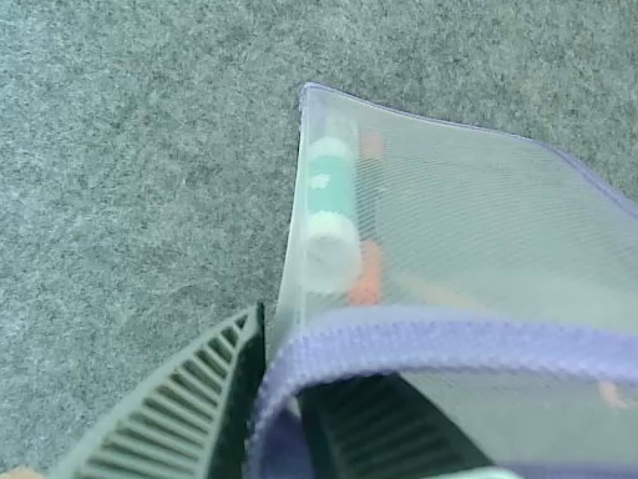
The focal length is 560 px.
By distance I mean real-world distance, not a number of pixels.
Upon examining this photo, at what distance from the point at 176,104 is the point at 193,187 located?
0.129ft

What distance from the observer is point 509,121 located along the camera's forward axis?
0.317 meters

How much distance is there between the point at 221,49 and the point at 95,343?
0.482 ft

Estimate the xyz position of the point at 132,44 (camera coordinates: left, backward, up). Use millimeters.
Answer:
(85, -254, 89)

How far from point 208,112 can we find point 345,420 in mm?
200

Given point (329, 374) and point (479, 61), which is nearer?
point (329, 374)

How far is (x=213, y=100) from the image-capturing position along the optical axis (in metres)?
0.265

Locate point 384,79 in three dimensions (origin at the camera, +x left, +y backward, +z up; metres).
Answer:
(-0.034, -0.293, 0.084)

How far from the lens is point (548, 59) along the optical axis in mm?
325

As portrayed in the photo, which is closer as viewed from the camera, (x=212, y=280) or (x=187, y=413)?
(x=187, y=413)

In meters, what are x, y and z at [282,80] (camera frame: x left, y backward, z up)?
(0.018, -0.276, 0.078)

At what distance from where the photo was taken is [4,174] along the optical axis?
0.237m

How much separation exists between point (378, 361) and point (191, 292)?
0.176m

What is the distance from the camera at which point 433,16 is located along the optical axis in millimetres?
302

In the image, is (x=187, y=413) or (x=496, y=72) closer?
(x=187, y=413)

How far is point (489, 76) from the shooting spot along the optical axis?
0.313 meters

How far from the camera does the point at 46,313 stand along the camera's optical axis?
242mm

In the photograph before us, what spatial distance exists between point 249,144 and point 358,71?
69mm

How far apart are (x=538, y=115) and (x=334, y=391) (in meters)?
0.270

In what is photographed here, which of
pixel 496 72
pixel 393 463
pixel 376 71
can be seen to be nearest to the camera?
pixel 393 463

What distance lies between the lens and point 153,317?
25.5cm

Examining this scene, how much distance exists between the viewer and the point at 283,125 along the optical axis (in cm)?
27.5

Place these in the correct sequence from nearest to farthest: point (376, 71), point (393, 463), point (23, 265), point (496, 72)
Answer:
point (393, 463) → point (23, 265) → point (376, 71) → point (496, 72)
